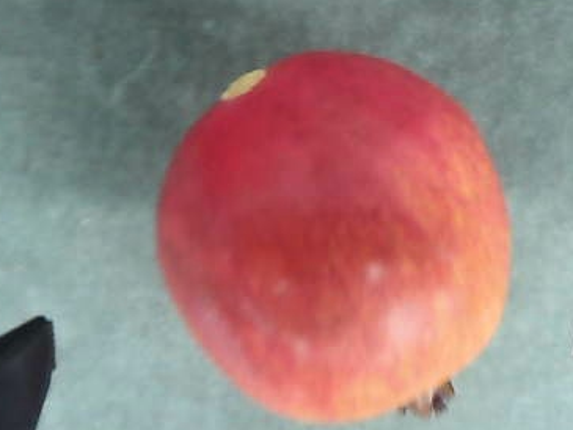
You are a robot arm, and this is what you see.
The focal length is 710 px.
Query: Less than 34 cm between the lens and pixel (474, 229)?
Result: Yes
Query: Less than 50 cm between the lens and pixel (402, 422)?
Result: Yes
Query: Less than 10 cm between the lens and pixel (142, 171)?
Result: No
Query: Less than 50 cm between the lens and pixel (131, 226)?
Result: Yes
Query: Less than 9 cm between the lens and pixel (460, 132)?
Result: No
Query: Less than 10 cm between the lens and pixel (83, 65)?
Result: No
